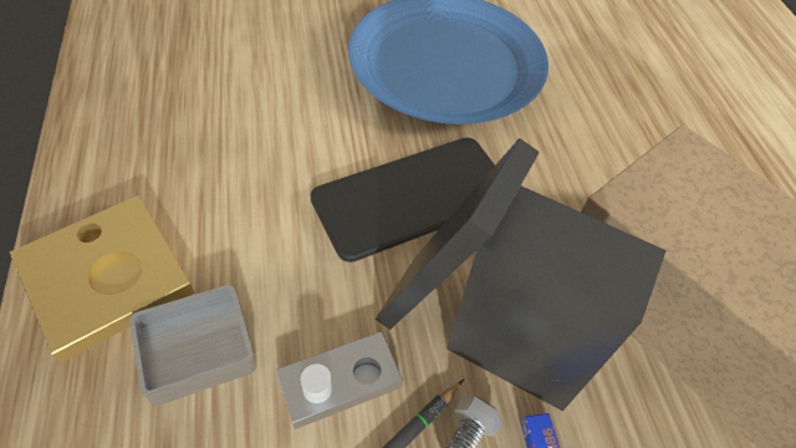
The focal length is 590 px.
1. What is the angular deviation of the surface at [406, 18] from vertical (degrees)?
about 62 degrees
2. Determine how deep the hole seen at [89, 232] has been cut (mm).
about 13mm
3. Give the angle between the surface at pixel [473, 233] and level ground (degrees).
about 90 degrees
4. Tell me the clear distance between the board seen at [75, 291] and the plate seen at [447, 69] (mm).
about 209mm
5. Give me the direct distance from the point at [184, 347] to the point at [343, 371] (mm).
about 109mm
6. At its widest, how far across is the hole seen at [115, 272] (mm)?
about 35mm
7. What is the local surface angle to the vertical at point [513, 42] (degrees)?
about 63 degrees
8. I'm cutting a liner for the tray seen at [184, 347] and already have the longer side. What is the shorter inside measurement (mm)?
about 53mm
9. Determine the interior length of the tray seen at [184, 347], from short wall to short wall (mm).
about 63mm
